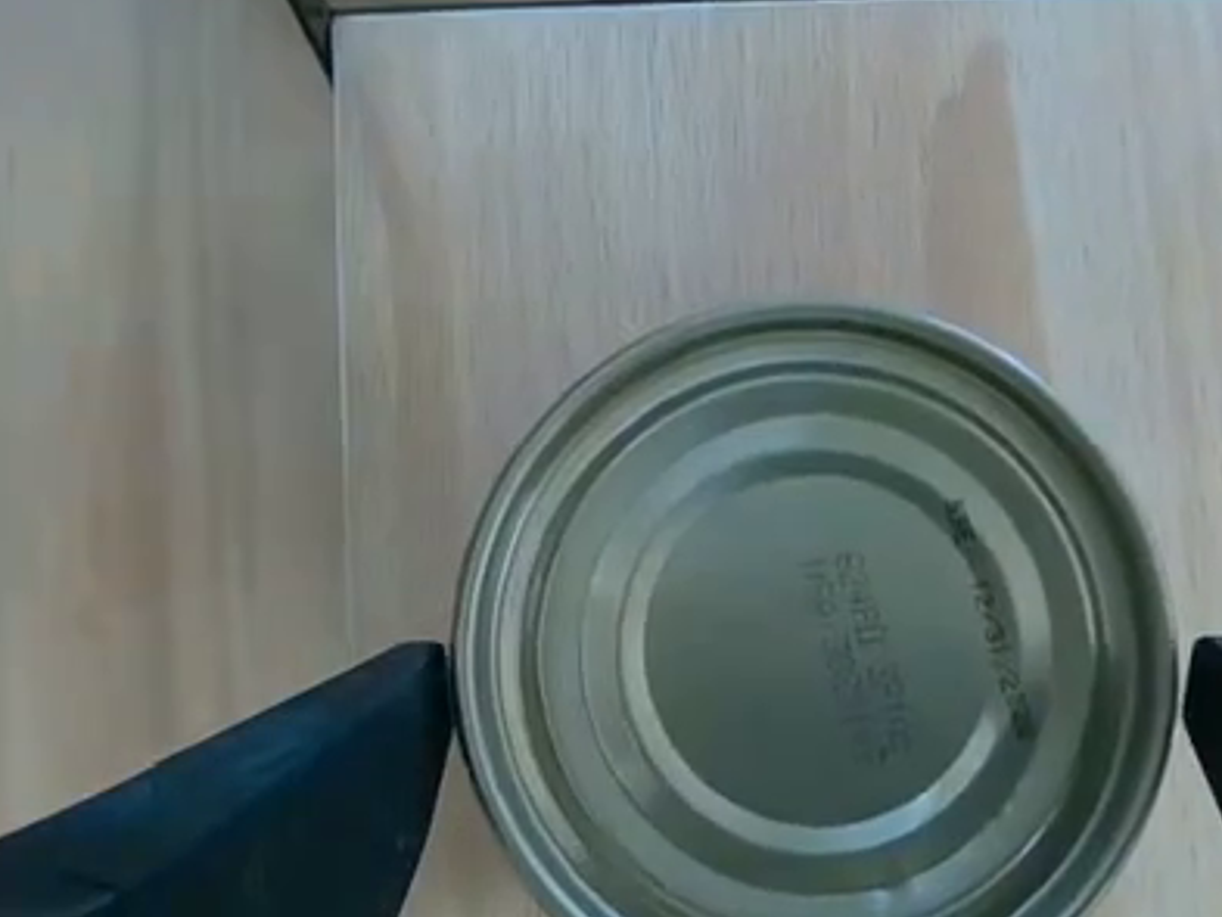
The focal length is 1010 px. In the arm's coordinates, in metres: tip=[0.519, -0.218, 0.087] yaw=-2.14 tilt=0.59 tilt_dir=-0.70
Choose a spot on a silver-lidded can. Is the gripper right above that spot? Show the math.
Silver-lidded can: pixel (816, 663)
Going straight down, the gripper lands at: (832, 679)
Offset right in the image: about -0.002 m
Offset up in the image: about 0.003 m
Image right, in the arm's axes = (cos(yaw), sin(yaw)) = (cos(-2.14), sin(-2.14)) = (-0.539, -0.842)
Image up, in the arm's axes = (-sin(yaw), cos(yaw)) = (0.842, -0.539)
Move = offset right * image right + offset up * image up = -0.002 * (-0.539, -0.842) + 0.003 * (0.842, -0.539) = (0.004, 0.000) m
New position = tip + move = (0.519, -0.218) + (0.004, 0.000) = (0.523, -0.218) m
Length of the move = sqrt(0.004^2 + 0.000^2) = 0.004 m
Lined up (within 0.02 m)? 0.004 < 0.02, so yes
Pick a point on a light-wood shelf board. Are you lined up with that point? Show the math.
Light-wood shelf board: pixel (101, 414)
Going straight down, the gripper lands at: (832, 679)
Offset right in the image: about -0.127 m
Offset up in the image: about 0.053 m
Image right, in the arm's axes = (cos(yaw), sin(yaw)) = (cos(-2.14), sin(-2.14)) = (-0.539, -0.842)
Image up, in the arm's axes = (-sin(yaw), cos(yaw)) = (0.842, -0.539)
Move = offset right * image right + offset up * image up = -0.127 * (-0.539, -0.842) + 0.053 * (0.842, -0.539) = (0.113, 0.078) m
New position = tip + move = (0.519, -0.218) + (0.113, 0.078) = (0.632, -0.140) m
Length of the move = sqrt(0.113^2 + 0.078^2) = 0.137 m
Lined up (within 0.02 m)? 0.137 >= 0.02, so no
